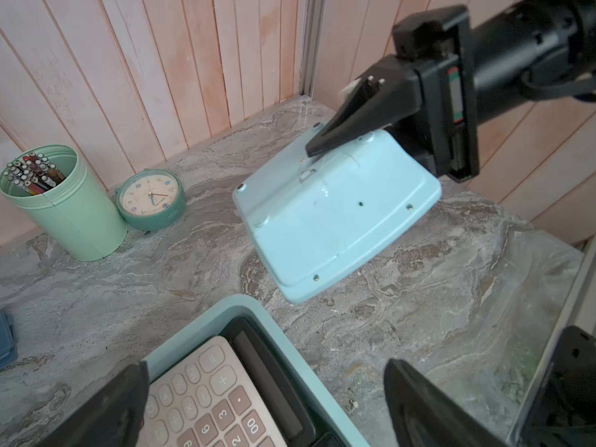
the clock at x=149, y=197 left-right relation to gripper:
left
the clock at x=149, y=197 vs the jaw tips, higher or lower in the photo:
higher
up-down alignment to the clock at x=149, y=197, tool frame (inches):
3.0 down
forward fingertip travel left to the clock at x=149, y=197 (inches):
15.0
